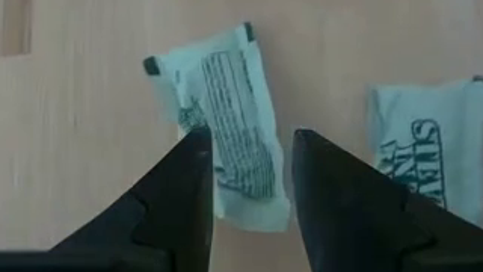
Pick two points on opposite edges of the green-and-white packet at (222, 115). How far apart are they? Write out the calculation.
Actual span: about 5.4 cm
Edges: (196, 42), (263, 230)
Span in the image = sqrt((263 - 196)^2 + (230 - 42)^2) = 200 px
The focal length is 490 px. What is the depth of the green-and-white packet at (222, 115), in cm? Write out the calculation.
Distance from the camera = focal length * actual span / span in the image = 490 * 5.4 / 200 = 13.2 cm
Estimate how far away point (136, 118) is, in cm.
14.0
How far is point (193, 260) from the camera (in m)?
0.075
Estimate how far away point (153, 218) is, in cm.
6.6
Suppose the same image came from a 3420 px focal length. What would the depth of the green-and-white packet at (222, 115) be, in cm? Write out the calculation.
Distance from the camera = focal length * actual span / span in the image = 3420 * 5.4 / 200 = 92.3 cm
